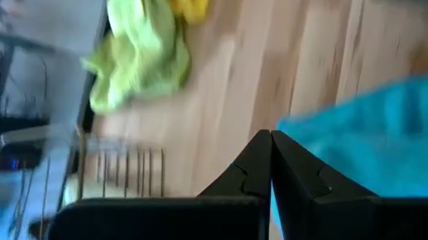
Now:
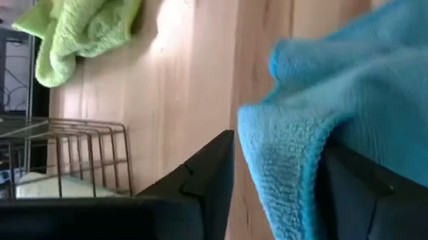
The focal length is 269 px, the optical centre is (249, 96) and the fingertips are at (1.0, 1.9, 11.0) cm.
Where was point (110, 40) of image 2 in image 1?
[163, 89]
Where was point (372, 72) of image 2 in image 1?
[331, 146]
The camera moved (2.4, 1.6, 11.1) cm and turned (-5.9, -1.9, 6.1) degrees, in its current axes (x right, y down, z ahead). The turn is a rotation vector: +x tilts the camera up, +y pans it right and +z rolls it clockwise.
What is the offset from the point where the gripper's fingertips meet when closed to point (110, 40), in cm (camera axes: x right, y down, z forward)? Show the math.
Same point in image 1: (163, 89)
Lens distortion: small
Corrected for the turn = (163, 89) rotated by (5.9, 1.9, -6.1) degrees = (170, 70)
Parallax in x = 170 - 110 = 60 px
Pixels from centre = 170 - 249 = -79 px
Depth = (focal length * move right - pixels from centre * move ahead) / parallax = (269 * 2.4 - (-79) * 11.1) / 60 = (645.6 - (-876.9)) / 60 = 1522.5 / 60 = 25.4 cm
Right of the camera = (x - centre x) * depth / focal length = (110 - 249) * 25.4 / 269 = -13.1 cm
Down from the camera = (y - centre y) * depth / focal length = (40 - 96) * 25.4 / 269 = -5.3 cm
Offset = (right, down, depth) - fingertips = (-13.1, -5.3, 25.4) - (1.0, 1.9, 11.0) = (-14.1, -7.2, 14.4) cm
Between the fingers? no
